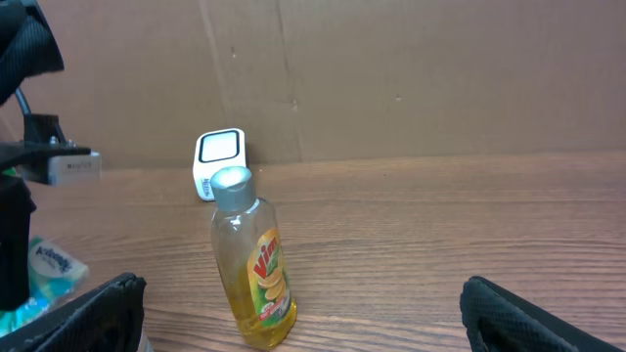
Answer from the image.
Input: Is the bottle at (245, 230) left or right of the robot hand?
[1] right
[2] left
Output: [2]
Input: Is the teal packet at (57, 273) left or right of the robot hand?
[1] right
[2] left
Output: [2]
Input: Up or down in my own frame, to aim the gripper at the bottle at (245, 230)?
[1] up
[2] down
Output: [2]
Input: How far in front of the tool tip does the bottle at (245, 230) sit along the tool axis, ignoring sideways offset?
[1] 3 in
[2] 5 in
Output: [2]
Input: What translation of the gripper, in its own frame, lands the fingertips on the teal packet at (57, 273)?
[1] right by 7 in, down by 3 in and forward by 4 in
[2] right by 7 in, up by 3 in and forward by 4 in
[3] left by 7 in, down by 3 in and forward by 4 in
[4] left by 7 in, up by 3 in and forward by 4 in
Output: [3]
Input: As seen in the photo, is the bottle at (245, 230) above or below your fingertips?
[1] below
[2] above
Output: [2]
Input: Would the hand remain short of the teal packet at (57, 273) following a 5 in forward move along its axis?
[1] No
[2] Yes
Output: [1]
